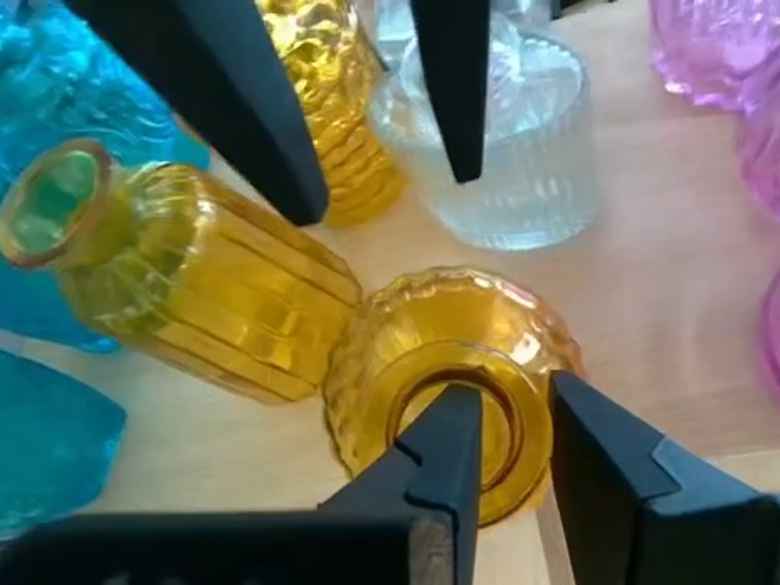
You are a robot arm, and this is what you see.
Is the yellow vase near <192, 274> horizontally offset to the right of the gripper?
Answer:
no
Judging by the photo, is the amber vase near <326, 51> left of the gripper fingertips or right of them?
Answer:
left
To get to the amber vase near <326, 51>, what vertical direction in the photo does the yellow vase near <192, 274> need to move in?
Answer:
up
